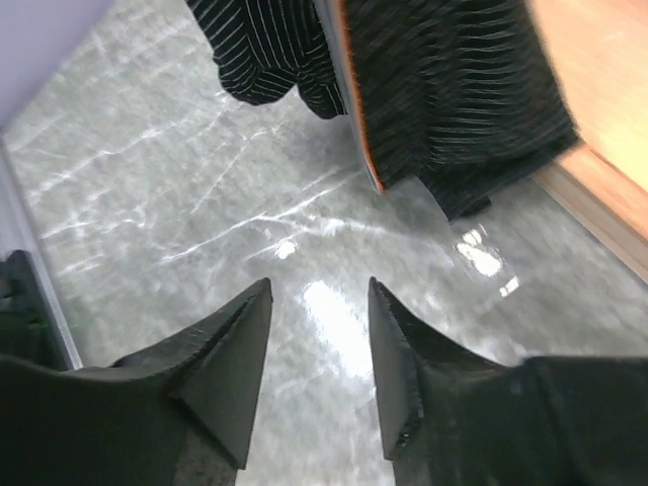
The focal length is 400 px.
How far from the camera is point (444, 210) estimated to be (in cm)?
24.9

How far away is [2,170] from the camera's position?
47.1 centimetres

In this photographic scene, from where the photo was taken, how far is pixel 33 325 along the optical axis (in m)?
0.381

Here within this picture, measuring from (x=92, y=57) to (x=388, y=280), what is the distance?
42.8 cm

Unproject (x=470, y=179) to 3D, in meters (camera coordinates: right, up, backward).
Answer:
(0.077, 0.034, -0.221)

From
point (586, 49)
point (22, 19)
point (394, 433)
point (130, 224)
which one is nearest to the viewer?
point (394, 433)

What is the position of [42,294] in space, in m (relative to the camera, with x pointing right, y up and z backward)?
(-0.297, -0.055, -0.403)

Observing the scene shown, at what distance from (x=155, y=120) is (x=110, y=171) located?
7.1 centimetres

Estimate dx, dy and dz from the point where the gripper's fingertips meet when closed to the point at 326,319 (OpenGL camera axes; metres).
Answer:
(0.001, -0.039, -0.141)

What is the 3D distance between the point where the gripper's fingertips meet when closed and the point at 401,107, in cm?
8.2

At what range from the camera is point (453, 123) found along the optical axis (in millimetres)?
176

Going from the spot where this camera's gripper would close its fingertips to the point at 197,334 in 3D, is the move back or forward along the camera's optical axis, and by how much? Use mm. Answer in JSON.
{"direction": "back", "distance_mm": 56}

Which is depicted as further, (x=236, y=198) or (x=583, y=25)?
(x=236, y=198)

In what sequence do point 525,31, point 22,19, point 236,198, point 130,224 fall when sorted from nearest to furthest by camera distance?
point 525,31, point 236,198, point 130,224, point 22,19

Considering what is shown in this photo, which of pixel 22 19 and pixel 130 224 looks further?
pixel 22 19

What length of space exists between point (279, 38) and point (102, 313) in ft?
1.056

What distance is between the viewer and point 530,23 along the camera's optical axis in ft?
0.478

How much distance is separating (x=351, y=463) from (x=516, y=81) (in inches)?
9.69

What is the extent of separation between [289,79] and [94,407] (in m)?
0.182

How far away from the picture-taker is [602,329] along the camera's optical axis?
227 millimetres

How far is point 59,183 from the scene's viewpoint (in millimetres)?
433

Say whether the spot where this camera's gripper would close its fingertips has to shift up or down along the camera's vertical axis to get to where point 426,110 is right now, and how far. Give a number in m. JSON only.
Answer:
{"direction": "up", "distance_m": 0.074}

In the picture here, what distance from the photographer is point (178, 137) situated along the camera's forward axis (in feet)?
1.239

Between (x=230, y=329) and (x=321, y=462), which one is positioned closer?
(x=230, y=329)

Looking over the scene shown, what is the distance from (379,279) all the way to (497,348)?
87 mm

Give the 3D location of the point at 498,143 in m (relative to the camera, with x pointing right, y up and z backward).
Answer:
(0.077, 0.045, -0.183)

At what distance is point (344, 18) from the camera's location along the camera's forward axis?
127mm
